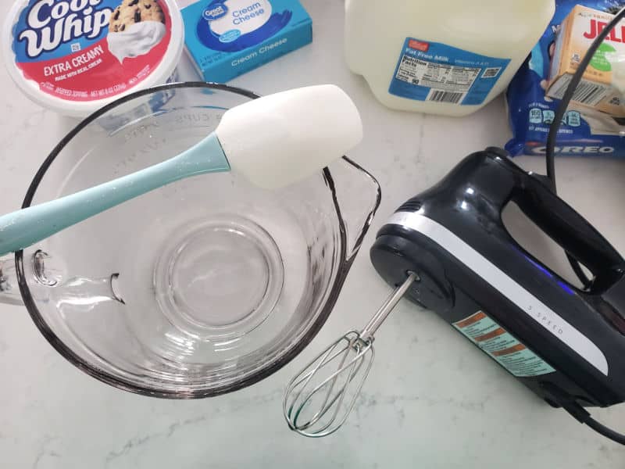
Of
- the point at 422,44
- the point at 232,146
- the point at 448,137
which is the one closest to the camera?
the point at 232,146

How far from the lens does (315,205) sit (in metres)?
0.43

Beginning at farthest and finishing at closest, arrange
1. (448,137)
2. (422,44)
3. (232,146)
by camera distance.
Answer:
(448,137) > (422,44) > (232,146)

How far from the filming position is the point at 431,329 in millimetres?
482

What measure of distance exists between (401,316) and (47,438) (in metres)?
0.35

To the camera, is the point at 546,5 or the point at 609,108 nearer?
the point at 546,5

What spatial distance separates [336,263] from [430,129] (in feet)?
0.76

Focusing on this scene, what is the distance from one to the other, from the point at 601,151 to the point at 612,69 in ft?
0.27

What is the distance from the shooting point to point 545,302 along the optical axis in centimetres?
41

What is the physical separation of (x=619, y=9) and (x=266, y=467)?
570 millimetres

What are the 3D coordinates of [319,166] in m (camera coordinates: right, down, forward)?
(0.00, -0.05, 0.37)

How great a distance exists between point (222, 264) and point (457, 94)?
0.29 m

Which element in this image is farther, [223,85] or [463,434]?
[463,434]

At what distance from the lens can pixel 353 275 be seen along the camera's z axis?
49 centimetres

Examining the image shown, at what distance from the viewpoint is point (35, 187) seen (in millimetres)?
377

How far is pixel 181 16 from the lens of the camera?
51cm

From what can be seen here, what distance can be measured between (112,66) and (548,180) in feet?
1.41

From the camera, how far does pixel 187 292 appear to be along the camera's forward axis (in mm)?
499

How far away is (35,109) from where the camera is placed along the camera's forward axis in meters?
0.54

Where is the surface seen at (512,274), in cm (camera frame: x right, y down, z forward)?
(16, 3, 41)

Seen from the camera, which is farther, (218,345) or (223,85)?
(218,345)

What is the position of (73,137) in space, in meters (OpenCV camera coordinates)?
(-0.19, -0.08, 0.41)

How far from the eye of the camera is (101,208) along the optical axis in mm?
346
